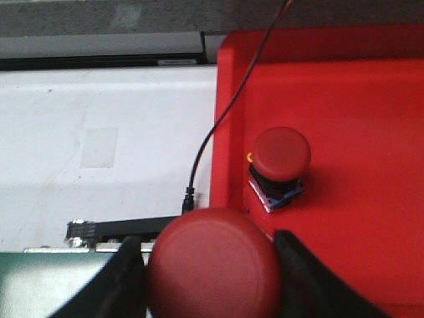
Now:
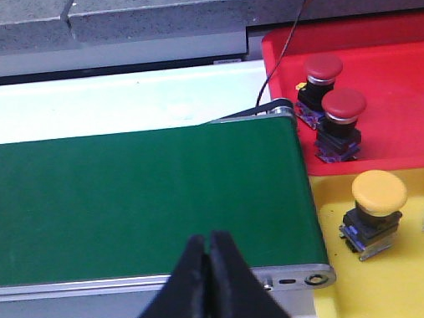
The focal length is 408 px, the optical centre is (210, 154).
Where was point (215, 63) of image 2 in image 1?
[159, 63]
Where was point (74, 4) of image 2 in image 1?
out of view
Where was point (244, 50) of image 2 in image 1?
[200, 50]
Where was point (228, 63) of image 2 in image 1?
[177, 66]
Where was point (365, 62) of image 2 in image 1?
[367, 92]
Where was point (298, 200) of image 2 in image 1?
out of view
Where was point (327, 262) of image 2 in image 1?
out of view
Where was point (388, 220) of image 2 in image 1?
out of view
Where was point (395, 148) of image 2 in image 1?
[377, 269]
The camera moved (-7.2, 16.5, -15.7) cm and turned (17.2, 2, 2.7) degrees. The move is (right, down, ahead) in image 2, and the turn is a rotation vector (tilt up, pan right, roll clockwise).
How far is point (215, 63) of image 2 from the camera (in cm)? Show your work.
Match in image 1: (159, 63)
Lens distortion: small
With the camera's turn undone = (159, 63) rotated by (-17.2, -2, -2.7) degrees = (144, 190)
Parallax in y = 190 - 63 = 127 px
Pixels from centre = 190 - 154 = 36 px
Depth = (focal length * move down - pixels from centre * move ahead) / parallax = (408 * 16.5 - 36 * (-15.7)) / 127 = (6732 - (-565.2)) / 127 = 7297.2 / 127 = 57.5 cm
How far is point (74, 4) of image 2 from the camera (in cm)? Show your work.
Match in image 1: out of view, so can't triangulate
Depth ≈ 52.5 cm
